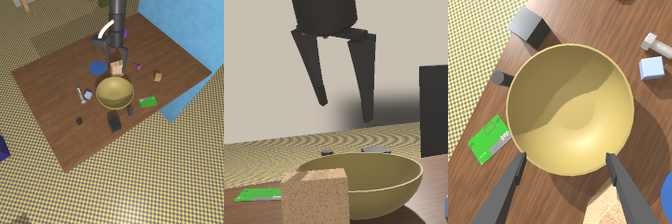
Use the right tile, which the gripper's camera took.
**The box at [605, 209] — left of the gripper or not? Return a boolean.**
false

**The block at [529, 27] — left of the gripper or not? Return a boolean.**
true

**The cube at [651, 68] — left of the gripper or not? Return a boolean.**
false

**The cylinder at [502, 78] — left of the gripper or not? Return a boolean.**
true

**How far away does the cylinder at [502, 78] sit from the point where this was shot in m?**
0.294 m

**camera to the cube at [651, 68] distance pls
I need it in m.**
0.270 m

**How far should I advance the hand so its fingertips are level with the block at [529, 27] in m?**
0.181 m

